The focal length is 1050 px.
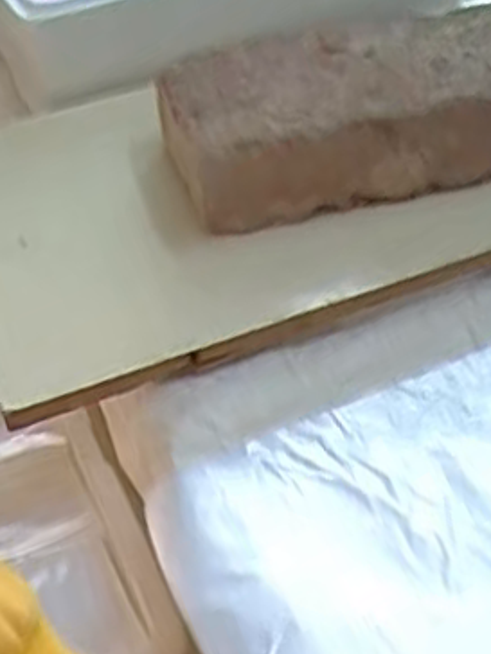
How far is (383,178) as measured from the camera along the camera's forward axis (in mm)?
530

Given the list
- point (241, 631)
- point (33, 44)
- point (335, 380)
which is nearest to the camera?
point (241, 631)

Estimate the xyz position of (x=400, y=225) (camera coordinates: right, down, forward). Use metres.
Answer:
(0.080, -0.053, 0.543)

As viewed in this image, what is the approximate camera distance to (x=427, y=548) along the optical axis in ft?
1.378

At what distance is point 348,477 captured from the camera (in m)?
0.447

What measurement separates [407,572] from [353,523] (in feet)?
0.098

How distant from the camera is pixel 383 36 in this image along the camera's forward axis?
22.10 inches

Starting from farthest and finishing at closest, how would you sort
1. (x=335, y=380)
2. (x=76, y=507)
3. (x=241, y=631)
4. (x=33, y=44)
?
1. (x=33, y=44)
2. (x=76, y=507)
3. (x=335, y=380)
4. (x=241, y=631)

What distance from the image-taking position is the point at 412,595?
40.4 cm

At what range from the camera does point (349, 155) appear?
0.516 meters

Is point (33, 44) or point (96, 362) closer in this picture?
point (96, 362)

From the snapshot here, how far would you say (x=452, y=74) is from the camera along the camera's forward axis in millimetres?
529

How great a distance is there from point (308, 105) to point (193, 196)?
0.074 metres

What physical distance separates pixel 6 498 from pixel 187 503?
0.144m

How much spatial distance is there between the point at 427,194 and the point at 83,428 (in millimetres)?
218

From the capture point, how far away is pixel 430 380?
0.478 m

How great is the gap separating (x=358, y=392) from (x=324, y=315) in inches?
1.74

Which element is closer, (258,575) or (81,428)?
(258,575)

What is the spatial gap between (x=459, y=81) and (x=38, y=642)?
1.125 ft

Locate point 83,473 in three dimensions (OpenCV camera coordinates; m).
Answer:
(-0.084, 0.075, 0.546)

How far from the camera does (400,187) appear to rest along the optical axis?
536 mm

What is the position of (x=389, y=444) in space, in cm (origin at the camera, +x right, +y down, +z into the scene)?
(6.2, 5.0, 45.7)

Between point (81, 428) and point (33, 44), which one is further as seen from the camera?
point (33, 44)
